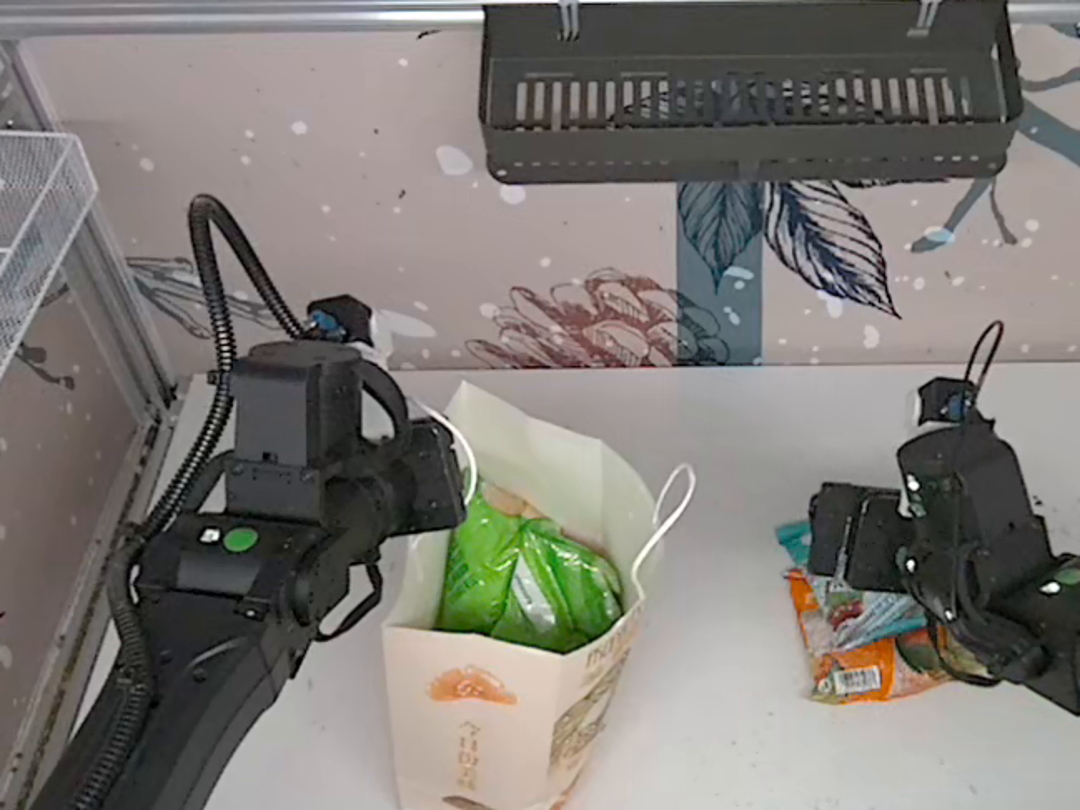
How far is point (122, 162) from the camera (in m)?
1.071
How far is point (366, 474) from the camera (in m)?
0.675
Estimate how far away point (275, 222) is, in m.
1.129
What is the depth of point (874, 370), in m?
1.241
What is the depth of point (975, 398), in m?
0.789
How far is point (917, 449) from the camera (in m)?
0.717
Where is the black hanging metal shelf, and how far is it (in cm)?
(651, 100), 106.8 cm
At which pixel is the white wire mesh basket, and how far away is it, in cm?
(4, 207), 93.4 cm
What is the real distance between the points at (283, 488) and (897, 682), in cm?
54.5
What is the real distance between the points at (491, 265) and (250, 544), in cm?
65.5
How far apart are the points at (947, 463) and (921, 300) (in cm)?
56.8
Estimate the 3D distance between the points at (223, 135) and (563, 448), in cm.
48.4
